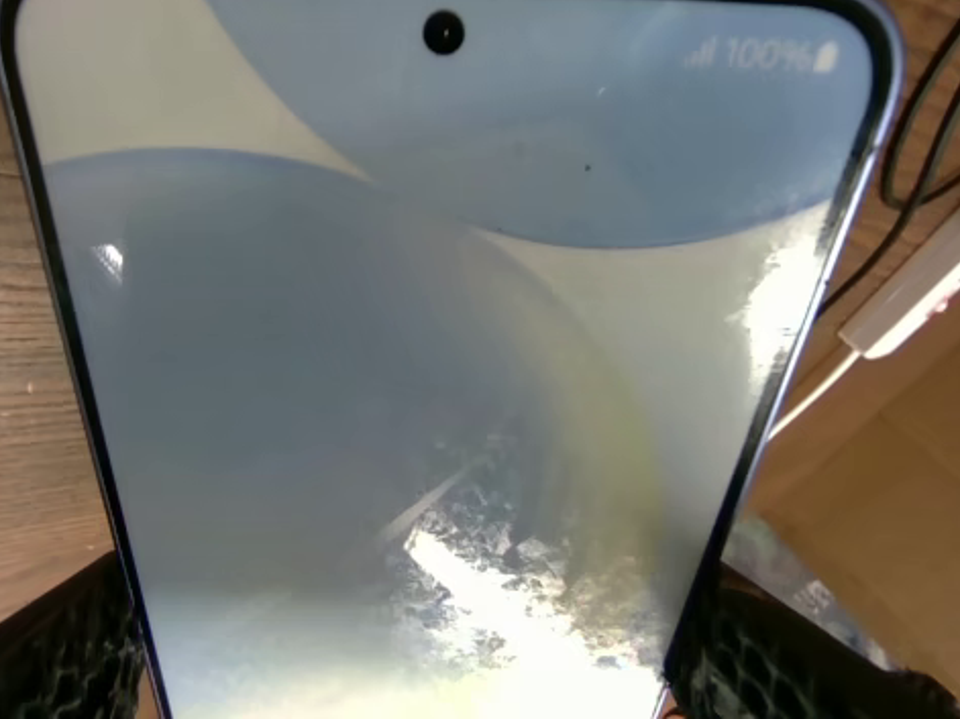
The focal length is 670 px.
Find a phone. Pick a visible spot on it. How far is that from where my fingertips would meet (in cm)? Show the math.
Where the fingertips would meet: at (417, 587), depth ≈ 9.5 cm
Phone: at (443, 216), depth ≈ 6.4 cm
Ahead = object depth − fingertip depth = 6.4 − 9.5 = -3.1 cm
Right of the fingertips ≈ 0.3 cm
Down from the fingertips ≈ -4.7 cm
Straight-line distance = √(ahead² + right² + down²) = √((-3.1)² + 0.3² + (-4.7)²) = 5.6 cm
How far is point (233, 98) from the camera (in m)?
0.058
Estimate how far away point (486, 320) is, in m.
0.068
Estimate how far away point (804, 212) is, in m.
0.061
